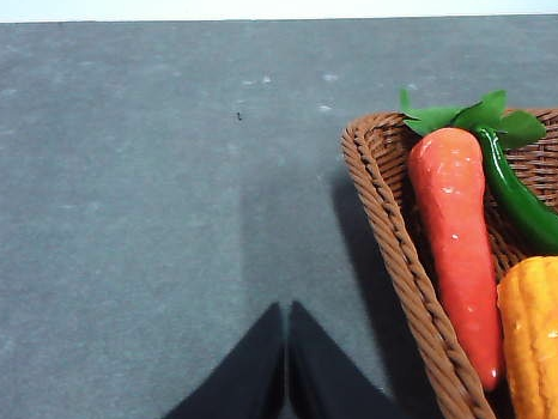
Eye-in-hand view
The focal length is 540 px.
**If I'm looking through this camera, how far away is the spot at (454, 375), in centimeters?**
17.9 cm, roughly.

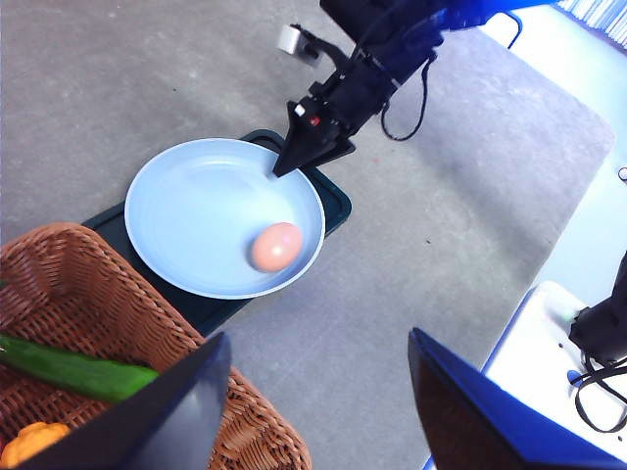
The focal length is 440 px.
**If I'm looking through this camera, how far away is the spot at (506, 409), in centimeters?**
8.3 cm, roughly.

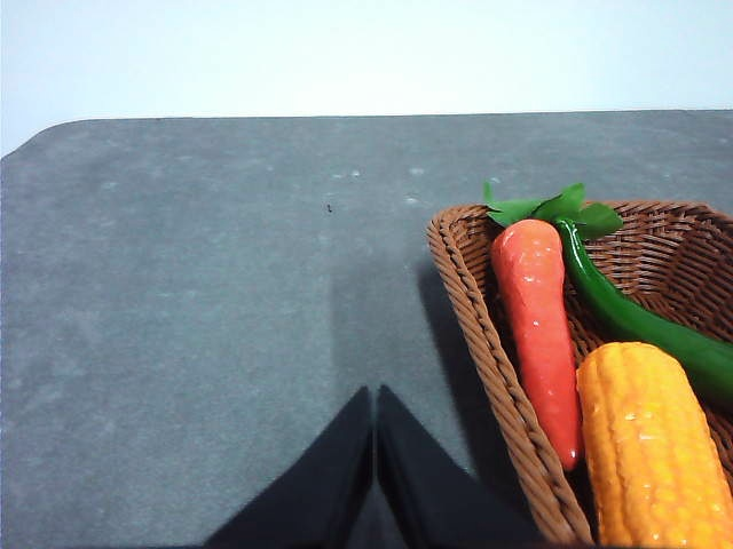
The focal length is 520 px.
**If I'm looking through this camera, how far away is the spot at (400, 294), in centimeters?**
36.8 cm, roughly.

